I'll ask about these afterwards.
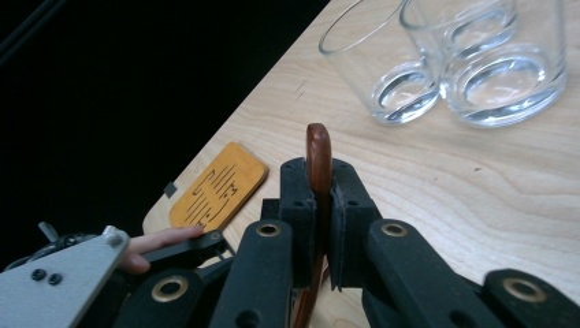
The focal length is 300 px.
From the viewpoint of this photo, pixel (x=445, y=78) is 19 cm away.
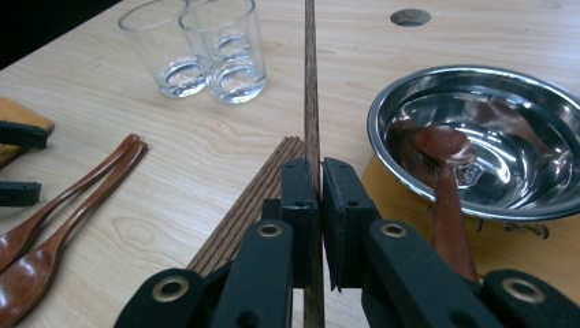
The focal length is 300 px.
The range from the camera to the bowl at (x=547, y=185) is 18 cm.
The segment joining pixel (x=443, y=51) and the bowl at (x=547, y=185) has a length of 20 cm.
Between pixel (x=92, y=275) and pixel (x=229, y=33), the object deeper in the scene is pixel (x=229, y=33).
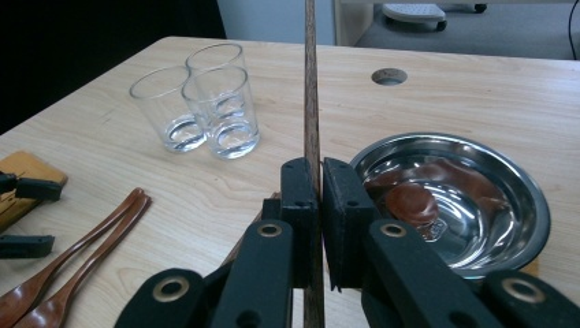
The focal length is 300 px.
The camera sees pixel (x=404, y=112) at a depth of 37 cm.
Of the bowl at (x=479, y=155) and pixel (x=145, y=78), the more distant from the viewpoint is pixel (x=145, y=78).
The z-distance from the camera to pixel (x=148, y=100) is 32 cm.
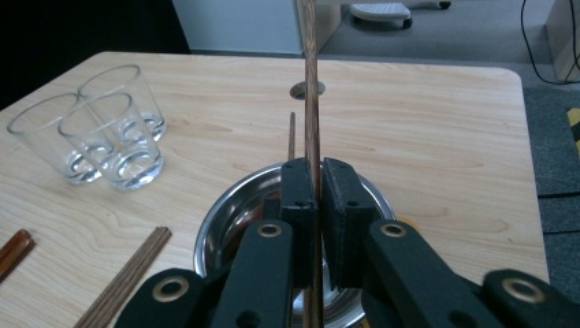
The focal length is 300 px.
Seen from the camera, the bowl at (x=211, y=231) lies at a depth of 21 cm.
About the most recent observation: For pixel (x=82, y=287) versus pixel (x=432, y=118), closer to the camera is pixel (x=82, y=287).
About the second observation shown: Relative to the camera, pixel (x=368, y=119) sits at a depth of 20 cm.
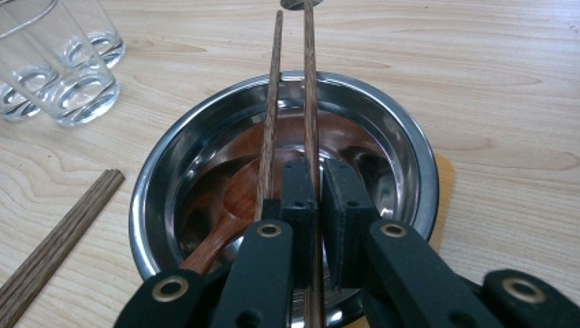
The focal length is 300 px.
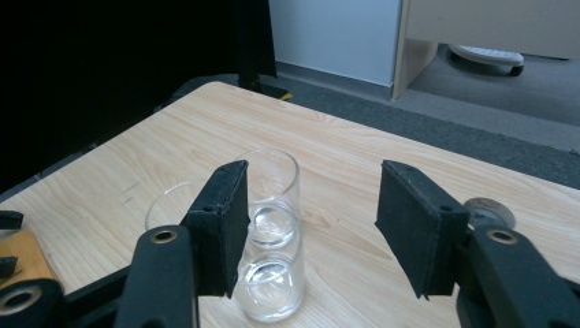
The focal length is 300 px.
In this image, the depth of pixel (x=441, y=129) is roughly 134 cm.
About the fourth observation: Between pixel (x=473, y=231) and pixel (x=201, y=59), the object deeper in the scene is pixel (x=201, y=59).
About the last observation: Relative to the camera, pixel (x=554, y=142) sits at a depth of 119 cm.
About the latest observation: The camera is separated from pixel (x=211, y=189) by 8 cm.
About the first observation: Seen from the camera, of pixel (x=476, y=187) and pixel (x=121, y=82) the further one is pixel (x=121, y=82).
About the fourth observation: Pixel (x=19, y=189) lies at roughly 37 cm from the camera.
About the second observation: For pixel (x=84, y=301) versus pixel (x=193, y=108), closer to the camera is pixel (x=84, y=301).
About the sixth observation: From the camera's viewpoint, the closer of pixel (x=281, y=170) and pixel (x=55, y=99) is pixel (x=281, y=170).
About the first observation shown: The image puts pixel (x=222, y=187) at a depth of 36 cm.
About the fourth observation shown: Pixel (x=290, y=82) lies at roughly 43 cm from the camera.
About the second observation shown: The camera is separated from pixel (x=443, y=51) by 33 cm.
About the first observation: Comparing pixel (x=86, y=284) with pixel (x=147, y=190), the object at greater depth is pixel (x=147, y=190).
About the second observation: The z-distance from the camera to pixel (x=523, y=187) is 20 cm.
